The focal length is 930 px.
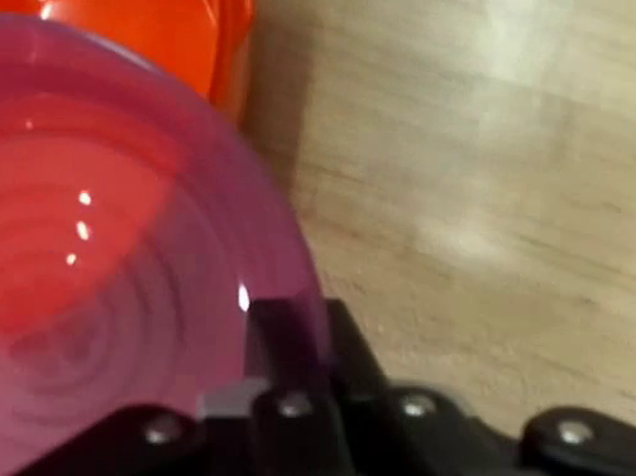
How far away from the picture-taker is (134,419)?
0.116 metres

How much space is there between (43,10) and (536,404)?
18.4 centimetres

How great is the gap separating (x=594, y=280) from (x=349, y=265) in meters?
0.063

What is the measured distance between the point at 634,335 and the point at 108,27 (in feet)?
0.558

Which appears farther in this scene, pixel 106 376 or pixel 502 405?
pixel 502 405

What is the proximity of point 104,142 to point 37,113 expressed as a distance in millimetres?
14

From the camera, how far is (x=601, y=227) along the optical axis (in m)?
0.260

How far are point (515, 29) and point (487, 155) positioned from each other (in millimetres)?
34

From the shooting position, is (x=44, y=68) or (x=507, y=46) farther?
(x=507, y=46)

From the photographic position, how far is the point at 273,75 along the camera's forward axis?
0.903ft

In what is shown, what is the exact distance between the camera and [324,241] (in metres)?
0.275

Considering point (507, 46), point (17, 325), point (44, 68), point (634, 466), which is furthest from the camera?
point (507, 46)

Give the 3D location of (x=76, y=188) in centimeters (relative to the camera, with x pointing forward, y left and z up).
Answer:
(17.7, 4.7, 1.0)

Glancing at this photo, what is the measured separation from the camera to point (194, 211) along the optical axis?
0.180 m

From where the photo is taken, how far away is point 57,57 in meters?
0.157

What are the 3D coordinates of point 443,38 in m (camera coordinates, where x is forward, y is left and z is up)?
(0.265, -0.033, 0.054)

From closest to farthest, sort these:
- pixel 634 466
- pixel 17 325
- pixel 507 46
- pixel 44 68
pixel 634 466, pixel 44 68, pixel 17 325, pixel 507 46

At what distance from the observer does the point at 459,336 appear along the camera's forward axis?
0.268 m

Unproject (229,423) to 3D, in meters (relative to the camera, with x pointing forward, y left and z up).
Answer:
(0.129, 0.012, -0.026)

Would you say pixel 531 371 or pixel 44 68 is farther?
pixel 531 371

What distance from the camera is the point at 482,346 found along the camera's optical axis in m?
0.267

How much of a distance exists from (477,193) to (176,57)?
9.4cm

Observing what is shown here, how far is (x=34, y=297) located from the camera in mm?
182
